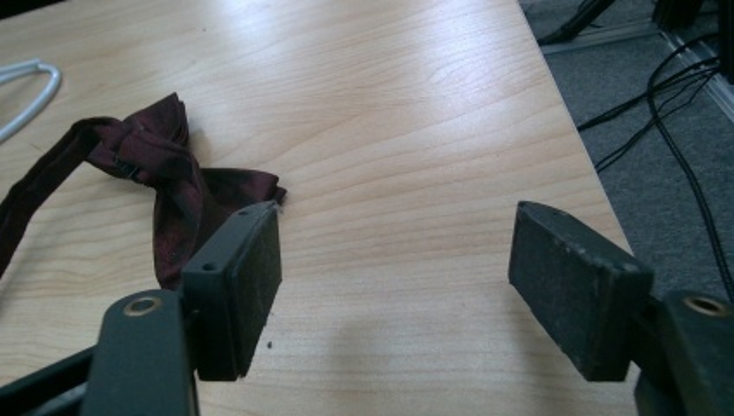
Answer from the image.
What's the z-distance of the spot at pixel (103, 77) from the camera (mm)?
312 mm.
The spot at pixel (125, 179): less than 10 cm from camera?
No.
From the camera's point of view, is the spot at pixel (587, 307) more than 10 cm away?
No.
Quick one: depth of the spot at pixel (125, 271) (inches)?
7 in.
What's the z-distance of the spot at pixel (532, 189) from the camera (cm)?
14 cm.
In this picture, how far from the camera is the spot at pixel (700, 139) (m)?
0.97 m.
